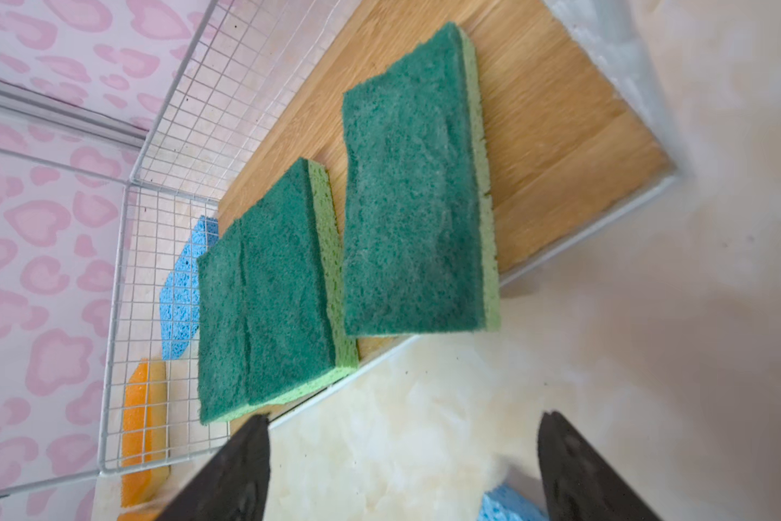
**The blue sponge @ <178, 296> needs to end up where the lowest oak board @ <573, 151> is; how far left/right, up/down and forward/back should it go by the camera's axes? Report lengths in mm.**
279 right, 88 up, 233 back

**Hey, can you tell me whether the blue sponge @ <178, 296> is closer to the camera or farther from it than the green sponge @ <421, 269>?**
farther

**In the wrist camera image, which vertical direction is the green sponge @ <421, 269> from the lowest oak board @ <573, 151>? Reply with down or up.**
down

